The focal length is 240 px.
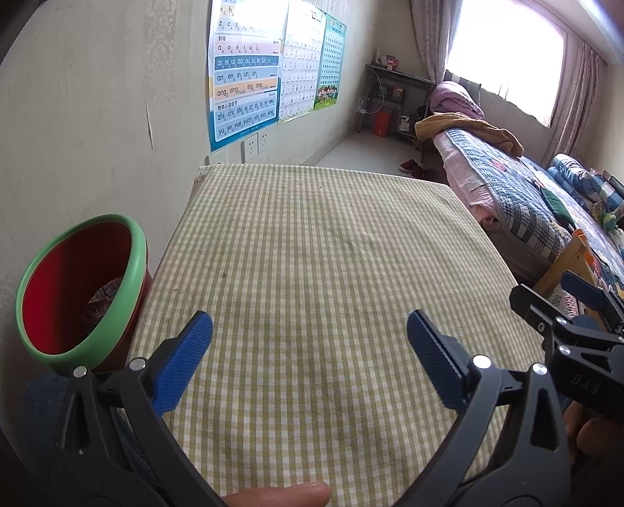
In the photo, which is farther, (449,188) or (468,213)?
(449,188)

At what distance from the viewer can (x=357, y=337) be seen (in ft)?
0.725

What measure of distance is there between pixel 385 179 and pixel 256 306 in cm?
37.3

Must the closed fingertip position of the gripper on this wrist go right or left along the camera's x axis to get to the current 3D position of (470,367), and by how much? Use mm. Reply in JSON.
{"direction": "right", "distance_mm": 54}

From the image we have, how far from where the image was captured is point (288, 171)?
0.446 meters

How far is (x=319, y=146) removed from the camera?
148.4cm

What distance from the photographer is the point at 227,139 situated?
26.33 inches

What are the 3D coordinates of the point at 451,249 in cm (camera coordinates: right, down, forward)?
(22.5, 0.7, 33.6)

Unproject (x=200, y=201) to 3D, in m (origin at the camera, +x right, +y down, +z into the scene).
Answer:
(-0.174, -0.069, 0.350)

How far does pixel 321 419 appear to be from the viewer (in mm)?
159

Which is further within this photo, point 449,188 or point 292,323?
point 449,188

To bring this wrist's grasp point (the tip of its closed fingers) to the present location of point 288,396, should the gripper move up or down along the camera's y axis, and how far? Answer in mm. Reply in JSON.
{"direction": "down", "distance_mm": 93}

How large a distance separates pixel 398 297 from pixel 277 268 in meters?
0.144

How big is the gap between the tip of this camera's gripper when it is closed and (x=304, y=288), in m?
0.127

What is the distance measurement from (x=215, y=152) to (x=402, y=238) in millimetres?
587

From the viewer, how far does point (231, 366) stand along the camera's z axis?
0.185 metres

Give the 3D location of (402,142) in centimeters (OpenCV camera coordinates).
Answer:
(94.1, -103.7, 216.8)

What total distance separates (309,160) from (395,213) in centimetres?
109.7

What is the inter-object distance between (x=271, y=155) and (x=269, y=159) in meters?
0.021

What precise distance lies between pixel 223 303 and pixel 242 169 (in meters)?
0.297

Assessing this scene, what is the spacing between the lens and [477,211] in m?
0.451

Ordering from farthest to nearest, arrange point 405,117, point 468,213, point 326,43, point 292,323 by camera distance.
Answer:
point 405,117, point 326,43, point 468,213, point 292,323

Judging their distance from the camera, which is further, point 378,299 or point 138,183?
point 138,183

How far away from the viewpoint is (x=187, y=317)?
212 millimetres

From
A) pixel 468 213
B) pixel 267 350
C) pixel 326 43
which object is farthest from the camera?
pixel 326 43

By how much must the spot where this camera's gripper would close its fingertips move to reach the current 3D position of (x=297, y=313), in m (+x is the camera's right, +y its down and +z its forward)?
(-0.013, 0.034, 0.103)

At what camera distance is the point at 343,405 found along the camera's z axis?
169 millimetres
